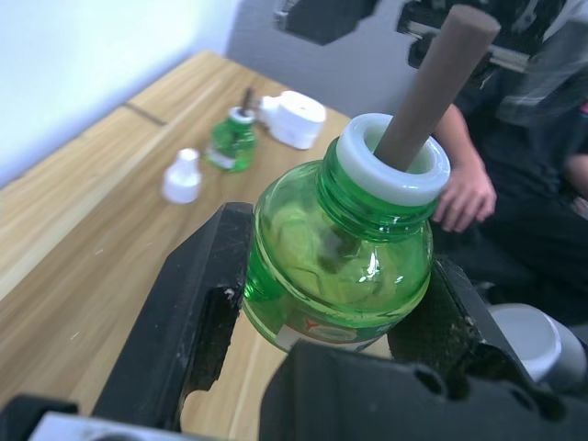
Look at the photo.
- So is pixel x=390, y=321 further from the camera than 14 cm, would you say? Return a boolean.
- False
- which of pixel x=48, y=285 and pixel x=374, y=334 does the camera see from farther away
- Pixel x=48, y=285
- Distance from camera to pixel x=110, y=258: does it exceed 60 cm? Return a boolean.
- False
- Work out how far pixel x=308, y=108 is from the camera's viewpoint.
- 41.2 cm
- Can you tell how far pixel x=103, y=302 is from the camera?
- 24.2 cm
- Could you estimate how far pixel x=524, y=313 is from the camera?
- 35.0 cm
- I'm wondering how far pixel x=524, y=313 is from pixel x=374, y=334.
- 35.0 cm
